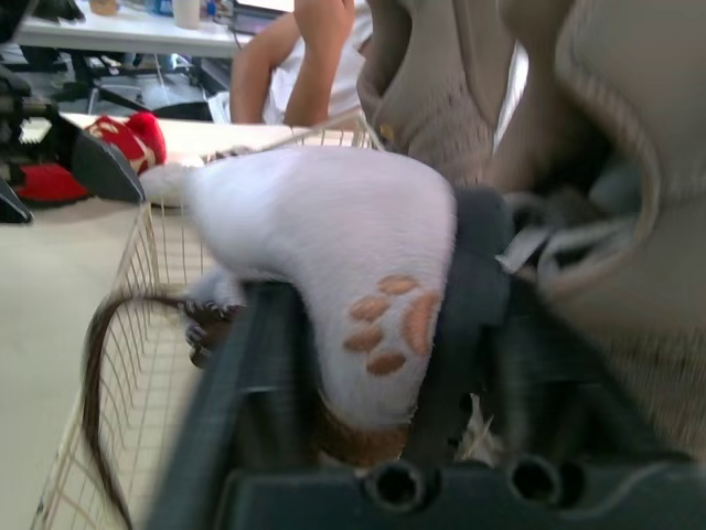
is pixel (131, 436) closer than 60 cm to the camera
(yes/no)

yes

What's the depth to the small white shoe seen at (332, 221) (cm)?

6.3 cm

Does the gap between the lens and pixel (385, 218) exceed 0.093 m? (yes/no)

no

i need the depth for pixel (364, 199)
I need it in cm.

6.5 cm

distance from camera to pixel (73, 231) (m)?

0.409 m

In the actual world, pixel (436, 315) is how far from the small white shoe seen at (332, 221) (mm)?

21 mm

